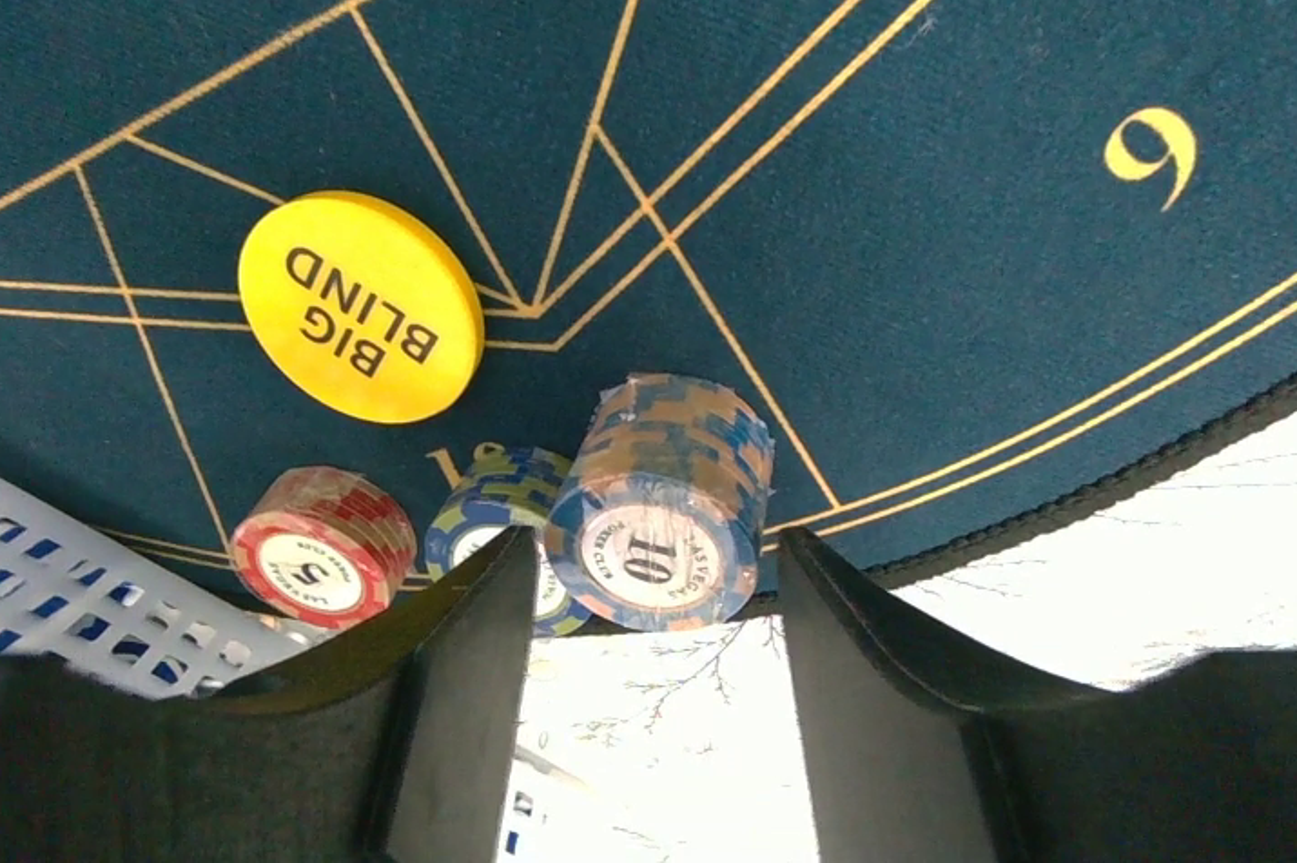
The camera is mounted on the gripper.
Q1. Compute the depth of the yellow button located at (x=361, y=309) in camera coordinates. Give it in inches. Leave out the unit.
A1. 6

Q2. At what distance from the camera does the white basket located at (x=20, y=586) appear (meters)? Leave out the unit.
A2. 0.19

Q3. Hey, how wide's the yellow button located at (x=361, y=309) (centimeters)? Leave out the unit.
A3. 5

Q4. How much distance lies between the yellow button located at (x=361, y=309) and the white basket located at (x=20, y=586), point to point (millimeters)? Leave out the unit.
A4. 119

